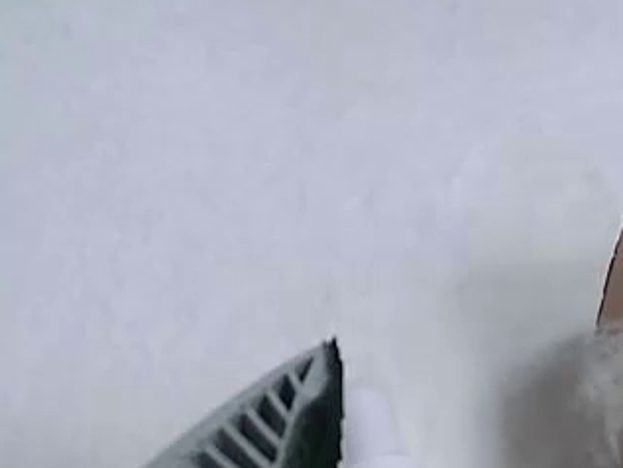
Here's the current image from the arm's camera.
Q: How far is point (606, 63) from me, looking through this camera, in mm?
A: Approximately 303 millimetres.
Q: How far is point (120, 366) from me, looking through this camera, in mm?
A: Approximately 249 millimetres.
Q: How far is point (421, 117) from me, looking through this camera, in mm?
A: Approximately 293 millimetres.
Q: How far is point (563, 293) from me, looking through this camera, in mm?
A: Approximately 254 millimetres.
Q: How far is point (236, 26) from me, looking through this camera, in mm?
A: Approximately 319 millimetres.
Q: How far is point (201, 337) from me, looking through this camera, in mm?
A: Approximately 252 millimetres.
